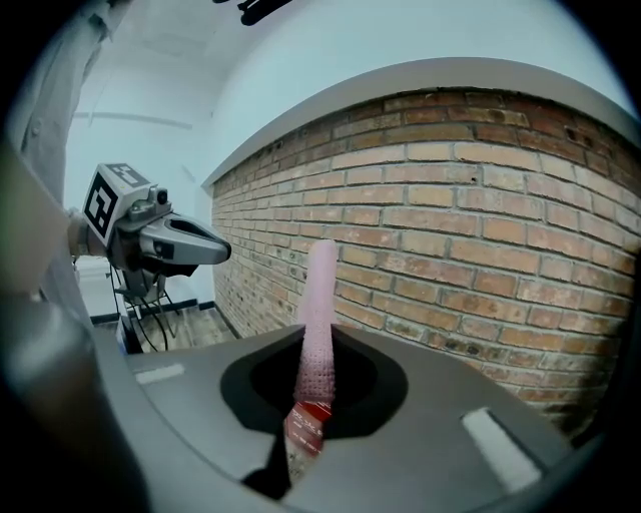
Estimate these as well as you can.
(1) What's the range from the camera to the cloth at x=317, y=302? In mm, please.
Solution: 100 mm.
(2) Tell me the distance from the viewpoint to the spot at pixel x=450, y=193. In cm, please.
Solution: Approximately 27.5 cm.
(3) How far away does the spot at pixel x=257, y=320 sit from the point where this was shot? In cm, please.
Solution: The camera is 88.0 cm from the spot at pixel x=257, y=320.
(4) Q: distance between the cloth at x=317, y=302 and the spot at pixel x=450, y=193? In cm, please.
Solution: approx 39.0 cm
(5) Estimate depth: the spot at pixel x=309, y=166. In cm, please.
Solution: Its depth is about 53.3 cm.
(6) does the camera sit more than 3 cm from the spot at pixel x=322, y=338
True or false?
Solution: True
